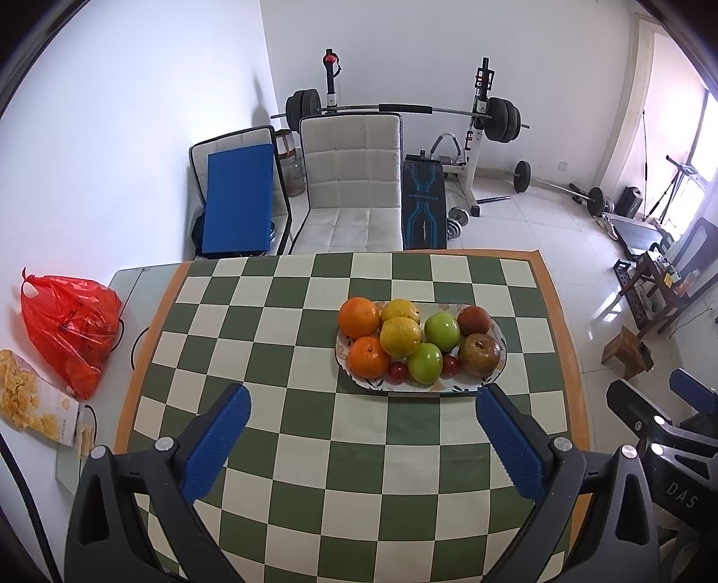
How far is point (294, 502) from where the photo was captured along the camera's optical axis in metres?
0.30

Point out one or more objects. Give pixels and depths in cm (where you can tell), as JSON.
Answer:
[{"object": "red plastic bag", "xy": [67, 327]}, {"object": "plate", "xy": [488, 381]}, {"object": "counter", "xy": [313, 448], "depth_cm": 35.0}]

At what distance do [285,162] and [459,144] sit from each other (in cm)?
131.2

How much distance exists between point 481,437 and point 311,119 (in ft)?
3.53

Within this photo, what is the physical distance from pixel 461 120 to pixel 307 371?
208.6 centimetres

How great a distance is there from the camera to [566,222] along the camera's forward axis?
1.71 m

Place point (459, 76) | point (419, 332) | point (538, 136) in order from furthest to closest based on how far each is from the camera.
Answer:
point (538, 136) → point (459, 76) → point (419, 332)

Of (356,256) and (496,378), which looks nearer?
(496,378)

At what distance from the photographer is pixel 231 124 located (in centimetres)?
114.4

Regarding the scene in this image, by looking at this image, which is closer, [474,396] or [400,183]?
[474,396]

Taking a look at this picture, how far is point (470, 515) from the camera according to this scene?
0.906 feet

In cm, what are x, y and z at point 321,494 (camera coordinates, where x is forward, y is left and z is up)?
(31.0, 5.5, -26.1)

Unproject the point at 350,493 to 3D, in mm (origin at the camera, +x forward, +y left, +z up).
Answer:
(311, 15, -256)

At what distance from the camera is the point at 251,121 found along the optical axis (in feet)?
4.44

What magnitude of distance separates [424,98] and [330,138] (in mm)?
1198

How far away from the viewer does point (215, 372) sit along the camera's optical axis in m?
0.42

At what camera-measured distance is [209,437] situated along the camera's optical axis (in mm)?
72

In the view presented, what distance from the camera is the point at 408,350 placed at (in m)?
0.35
